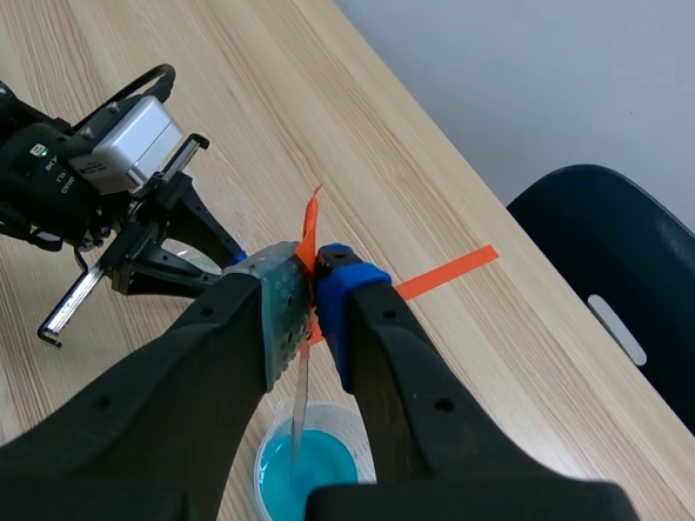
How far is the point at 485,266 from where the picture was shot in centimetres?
55.3

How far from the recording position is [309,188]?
1.806 ft

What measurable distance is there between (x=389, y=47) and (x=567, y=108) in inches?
16.45

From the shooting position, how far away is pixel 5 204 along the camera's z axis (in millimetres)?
260

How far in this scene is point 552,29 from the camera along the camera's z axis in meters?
0.86

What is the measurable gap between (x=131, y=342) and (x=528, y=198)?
0.53 metres

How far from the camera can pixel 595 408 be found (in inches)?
19.33

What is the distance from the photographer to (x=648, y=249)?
0.57 meters

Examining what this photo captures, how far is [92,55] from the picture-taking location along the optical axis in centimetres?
57.4

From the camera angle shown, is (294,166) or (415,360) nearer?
(415,360)

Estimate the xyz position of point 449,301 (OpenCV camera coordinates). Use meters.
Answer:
(0.115, 0.046, 0.516)

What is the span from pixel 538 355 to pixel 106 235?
1.445 feet

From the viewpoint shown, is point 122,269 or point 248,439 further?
point 248,439

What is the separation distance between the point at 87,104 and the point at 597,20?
87.1 centimetres

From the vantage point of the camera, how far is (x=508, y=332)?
0.51 metres

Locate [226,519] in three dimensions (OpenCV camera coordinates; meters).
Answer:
(-0.094, 0.202, 0.361)

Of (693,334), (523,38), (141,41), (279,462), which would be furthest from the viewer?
(523,38)
